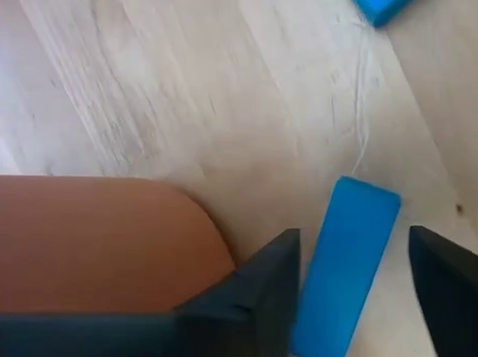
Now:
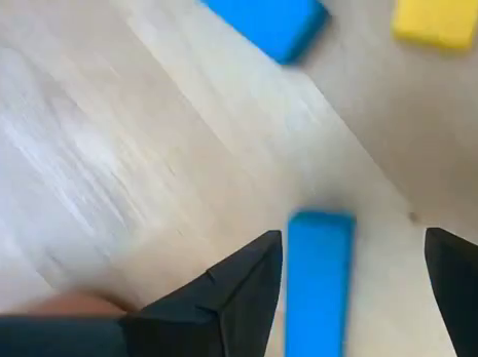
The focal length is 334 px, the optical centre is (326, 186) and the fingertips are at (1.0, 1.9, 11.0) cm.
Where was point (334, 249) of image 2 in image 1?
[378, 221]
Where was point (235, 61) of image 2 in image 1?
[317, 9]
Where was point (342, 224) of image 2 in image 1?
[388, 199]
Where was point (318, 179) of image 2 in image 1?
[371, 149]
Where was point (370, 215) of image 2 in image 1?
[415, 198]
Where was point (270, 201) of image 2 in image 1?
[314, 161]
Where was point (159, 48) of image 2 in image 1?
out of view
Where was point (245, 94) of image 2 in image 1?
[317, 47]
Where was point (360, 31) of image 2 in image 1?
[457, 7]
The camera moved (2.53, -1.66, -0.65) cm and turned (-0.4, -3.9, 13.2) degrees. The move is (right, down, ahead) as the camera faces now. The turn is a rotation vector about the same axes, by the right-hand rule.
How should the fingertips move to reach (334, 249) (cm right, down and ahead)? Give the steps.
In image 1: (378, 221)
Lens distortion: small
Corrected for the turn = (378, 221) rotated by (0.4, 3.9, -13.2) degrees = (408, 204)
Parallax in x = 408 - 334 = 74 px
Pixels from centre = 408 - 326 = 82 px
Depth = (focal length * move right - pixels from centre * move ahead) / parallax = (334 * 2.53 - 82 * (-0.65)) / 74 = (845.02 - (-53.3)) / 74 = 898.32 / 74 = 12.1 cm
Right of the camera = (x - centre x) * depth / focal length = (334 - 326) * 12.1 / 334 = 0.3 cm
Down from the camera = (y - centre y) * depth / focal length = (249 - 186) * 12.1 / 334 = 2.3 cm
Offset = (right, down, depth) - fingertips = (0.3, 2.3, 12.1) - (1.0, 1.9, 11.0) = (-0.7, 0.4, 1.1) cm
Between the fingers? maybe
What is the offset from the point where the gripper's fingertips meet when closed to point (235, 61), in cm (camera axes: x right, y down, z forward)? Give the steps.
In image 1: (317, 9)
Lens distortion: small
Corrected for the turn = (317, 9) rotated by (0.4, 3.9, -13.2) degrees = (299, 11)
Parallax in x = 299 - 235 = 64 px
Pixels from centre = 299 - 326 = -27 px
Depth = (focal length * move right - pixels from centre * move ahead) / parallax = (334 * 2.53 - (-27) * (-0.65)) / 64 = (845.02 - 17.55) / 64 = 827.47 / 64 = 12.9 cm
Right of the camera = (x - centre x) * depth / focal length = (235 - 326) * 12.9 / 334 = -3.5 cm
Down from the camera = (y - centre y) * depth / focal length = (61 - 186) * 12.9 / 334 = -4.8 cm
Offset = (right, down, depth) - fingertips = (-3.5, -4.8, 12.9) - (1.0, 1.9, 11.0) = (-4.5, -6.7, 1.9) cm
Between the fingers? no
